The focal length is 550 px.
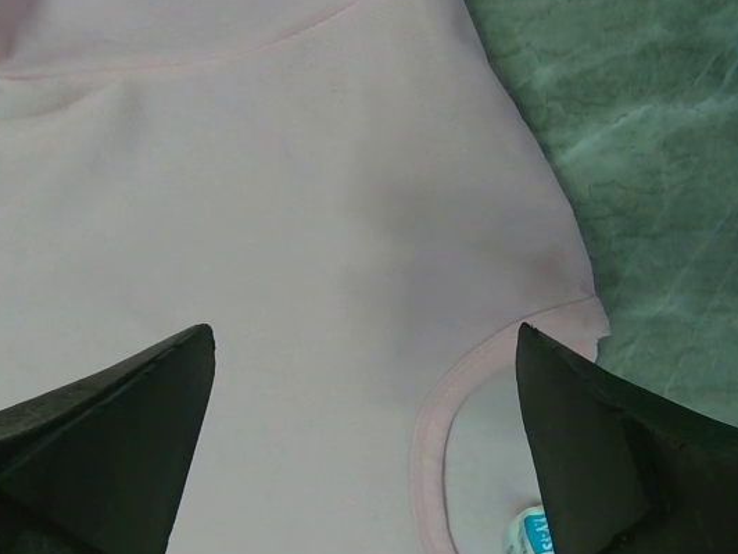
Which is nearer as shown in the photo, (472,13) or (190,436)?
(190,436)

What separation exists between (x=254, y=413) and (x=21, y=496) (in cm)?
17.9

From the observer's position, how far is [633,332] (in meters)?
0.197

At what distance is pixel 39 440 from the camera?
0.251 ft

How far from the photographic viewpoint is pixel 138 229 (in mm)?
236

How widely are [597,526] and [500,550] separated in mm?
168

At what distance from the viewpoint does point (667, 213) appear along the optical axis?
18.3 centimetres

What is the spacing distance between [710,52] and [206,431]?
9.87 inches

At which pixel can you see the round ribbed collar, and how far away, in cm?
(429, 453), 23.3 cm

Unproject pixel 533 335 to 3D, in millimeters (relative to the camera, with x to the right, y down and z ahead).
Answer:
(40, 14, 133)

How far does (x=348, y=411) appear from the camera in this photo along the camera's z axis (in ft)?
0.775

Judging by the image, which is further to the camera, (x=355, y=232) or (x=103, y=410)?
(x=355, y=232)

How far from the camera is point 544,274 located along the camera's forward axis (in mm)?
199

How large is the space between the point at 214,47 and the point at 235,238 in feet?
0.240

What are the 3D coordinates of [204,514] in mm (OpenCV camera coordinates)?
(-82, 118, 274)

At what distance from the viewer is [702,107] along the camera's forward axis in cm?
17.1

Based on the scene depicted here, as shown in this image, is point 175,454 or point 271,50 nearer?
point 175,454

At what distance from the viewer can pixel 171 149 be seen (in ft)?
0.725
